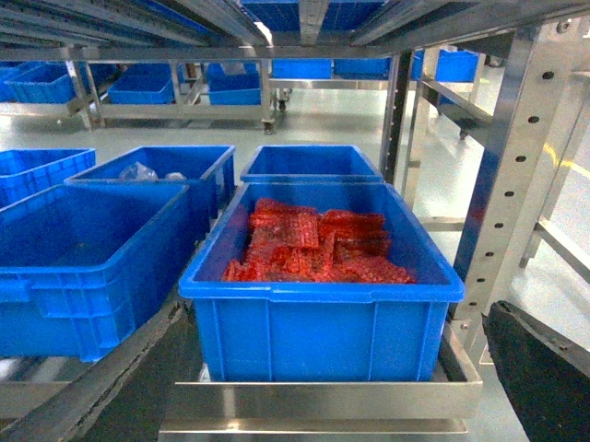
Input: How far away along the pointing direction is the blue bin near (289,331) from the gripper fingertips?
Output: 26.3 cm along the approach axis.
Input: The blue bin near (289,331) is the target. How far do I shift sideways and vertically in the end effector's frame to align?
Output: Go 2.8 cm left and 27.9 cm down.
